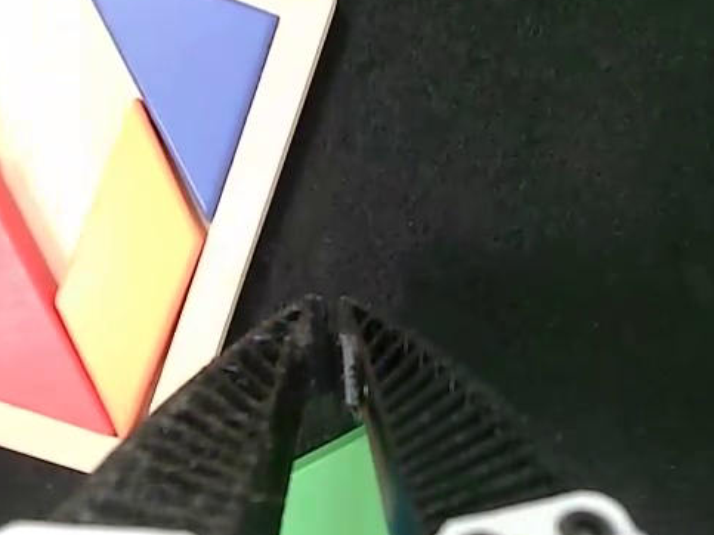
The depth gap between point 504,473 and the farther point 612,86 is three inches.
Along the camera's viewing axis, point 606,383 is seven inches out.
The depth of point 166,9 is six inches.
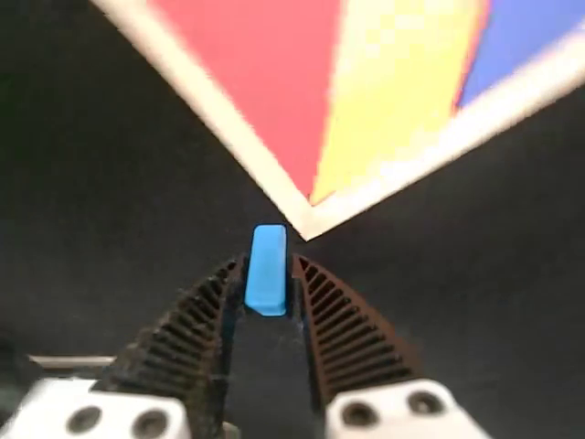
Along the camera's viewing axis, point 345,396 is three inches out.
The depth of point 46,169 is six inches.
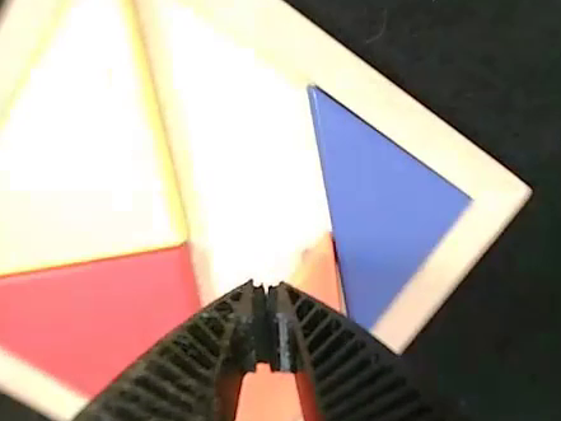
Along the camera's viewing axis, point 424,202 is six inches out.
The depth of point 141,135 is six inches.
